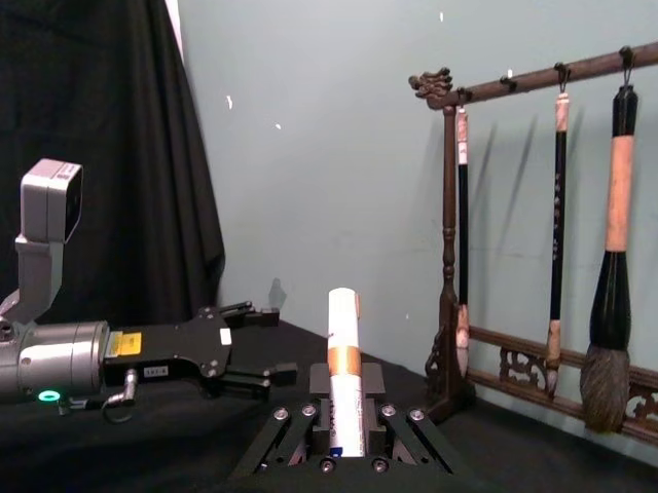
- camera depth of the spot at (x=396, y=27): 20 inches.
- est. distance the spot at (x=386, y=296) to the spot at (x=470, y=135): 10 inches.
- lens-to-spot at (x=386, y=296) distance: 23 inches.
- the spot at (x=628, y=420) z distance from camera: 12 inches.
